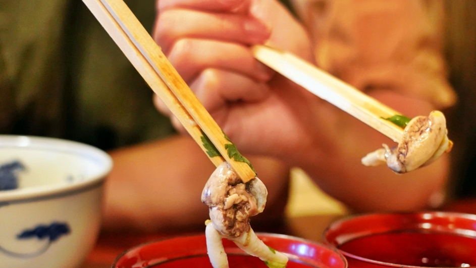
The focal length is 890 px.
how wide would u say the pair of wooden chopsticks at (331, 89) is
Give it in centimetres. Leave out the unit.
Answer:
1.1
What depth would a depth sensor at the camera report for the pair of wooden chopsticks at (331, 89)? Give it in centimetres. Leave out the unit.
Answer:
40.6
